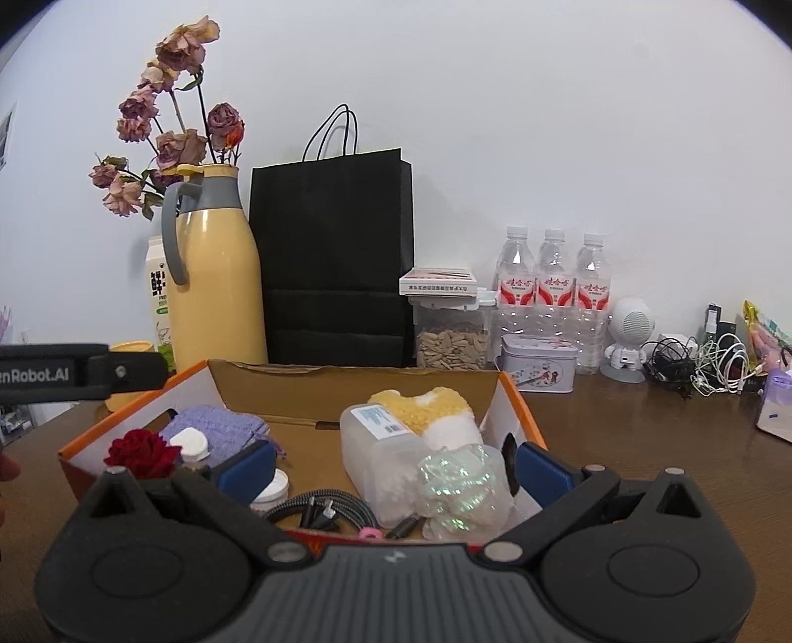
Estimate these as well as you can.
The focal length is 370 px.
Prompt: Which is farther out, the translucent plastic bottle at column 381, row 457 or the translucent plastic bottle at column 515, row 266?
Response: translucent plastic bottle at column 515, row 266

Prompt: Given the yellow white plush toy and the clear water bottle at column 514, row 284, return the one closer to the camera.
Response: yellow white plush toy

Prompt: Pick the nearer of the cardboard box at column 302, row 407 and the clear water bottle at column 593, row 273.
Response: cardboard box

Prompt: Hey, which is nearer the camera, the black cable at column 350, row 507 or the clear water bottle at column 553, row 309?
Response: black cable

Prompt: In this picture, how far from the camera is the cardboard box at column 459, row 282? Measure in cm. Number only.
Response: 44.4

